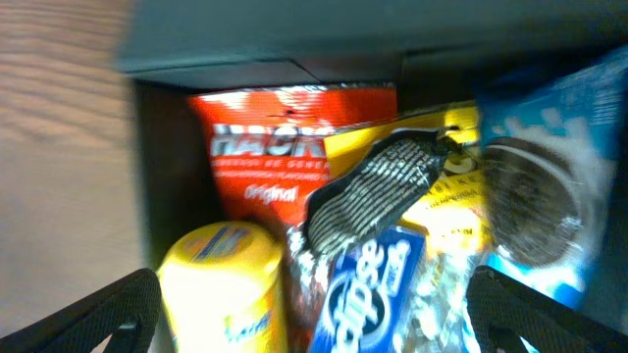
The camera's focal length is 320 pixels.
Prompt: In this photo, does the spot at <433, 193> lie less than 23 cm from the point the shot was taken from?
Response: Yes.

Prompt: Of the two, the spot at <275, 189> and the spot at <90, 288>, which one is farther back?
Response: The spot at <90, 288>.

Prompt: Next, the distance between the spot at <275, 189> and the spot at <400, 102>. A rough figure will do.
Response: Around 8 cm.

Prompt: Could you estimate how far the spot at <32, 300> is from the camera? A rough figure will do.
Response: Around 29 cm.

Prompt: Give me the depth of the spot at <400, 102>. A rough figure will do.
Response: Around 16 cm.

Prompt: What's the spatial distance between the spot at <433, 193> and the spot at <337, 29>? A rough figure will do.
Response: Around 8 cm.

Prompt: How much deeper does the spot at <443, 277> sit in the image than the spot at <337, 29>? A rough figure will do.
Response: Around 4 cm.

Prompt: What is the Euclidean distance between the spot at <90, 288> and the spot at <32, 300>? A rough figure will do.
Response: Around 7 cm.

